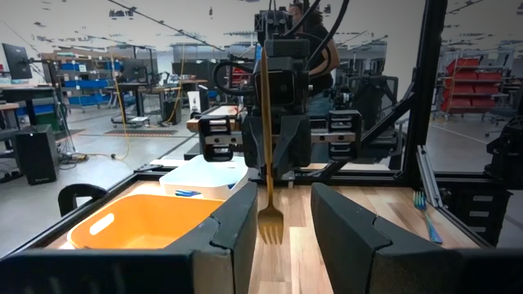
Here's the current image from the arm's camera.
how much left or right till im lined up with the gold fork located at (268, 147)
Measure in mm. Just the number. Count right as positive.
-6
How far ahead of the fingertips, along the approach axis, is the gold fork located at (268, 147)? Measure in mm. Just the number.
121
